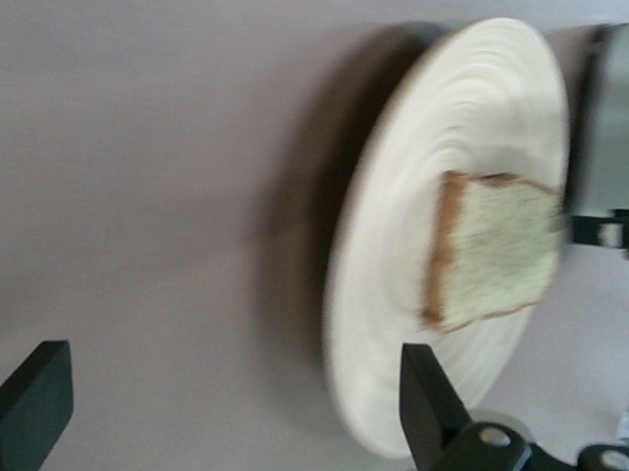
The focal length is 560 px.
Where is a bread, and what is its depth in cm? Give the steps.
Location: (494, 258)
Edges: (485, 317), (506, 175)
Apparent size = √((506 - 485)² + (317 - 175)²) = 144 px
Physical size ≈ 11.4 cm
Depth = focal length · physical size / apparent size = 560 · 11.4 / 144 = 44.3 cm
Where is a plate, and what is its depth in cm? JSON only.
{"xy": [478, 108], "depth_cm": 38.4}
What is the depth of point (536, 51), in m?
0.396
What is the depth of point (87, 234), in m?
0.218
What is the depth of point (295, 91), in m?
0.285
